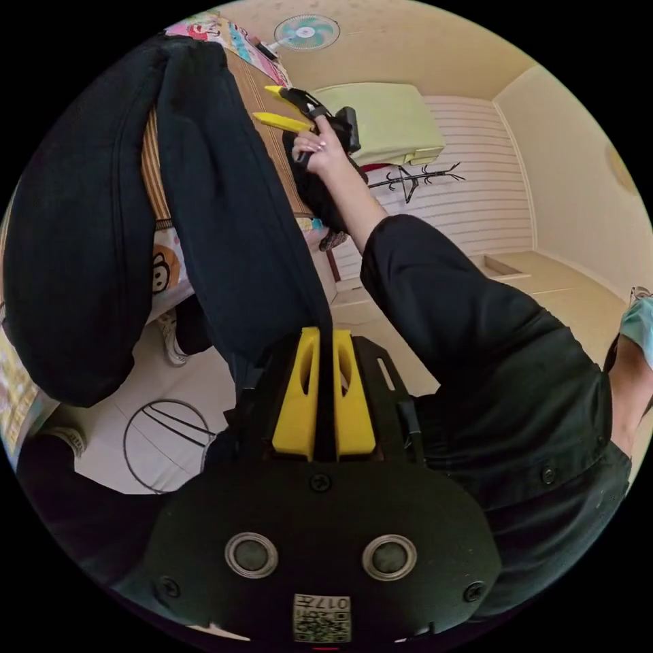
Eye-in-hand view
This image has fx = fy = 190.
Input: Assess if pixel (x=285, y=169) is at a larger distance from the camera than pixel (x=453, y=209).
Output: no
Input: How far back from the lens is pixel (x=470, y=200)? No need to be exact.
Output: 1.5m
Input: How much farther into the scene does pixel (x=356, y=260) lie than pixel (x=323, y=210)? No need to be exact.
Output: 1.8m
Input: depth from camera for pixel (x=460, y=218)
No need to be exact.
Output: 1.7m
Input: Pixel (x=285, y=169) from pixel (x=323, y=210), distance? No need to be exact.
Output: 0.2m
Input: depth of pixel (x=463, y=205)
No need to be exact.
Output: 1.6m
